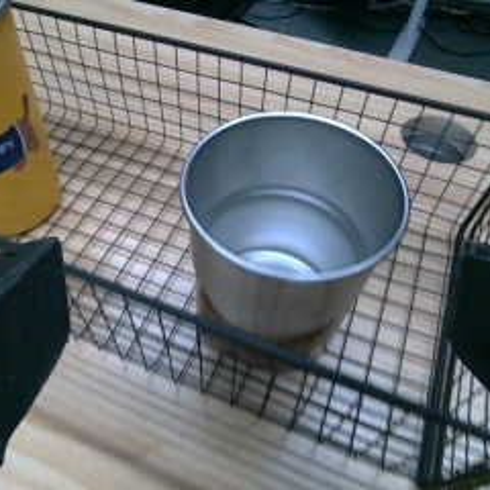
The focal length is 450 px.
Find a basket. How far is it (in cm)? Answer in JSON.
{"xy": [137, 90], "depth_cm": 33.2}
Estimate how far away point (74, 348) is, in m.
0.209
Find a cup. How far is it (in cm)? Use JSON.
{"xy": [297, 199], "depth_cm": 20.6}
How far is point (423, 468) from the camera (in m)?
0.175
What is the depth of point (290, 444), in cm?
18.4
